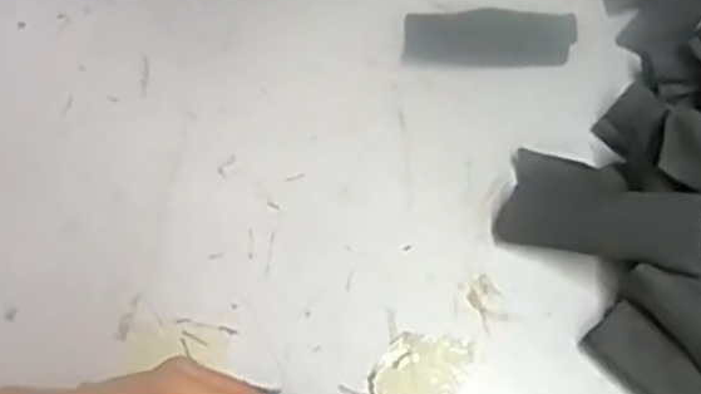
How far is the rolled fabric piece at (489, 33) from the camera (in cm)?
57.4
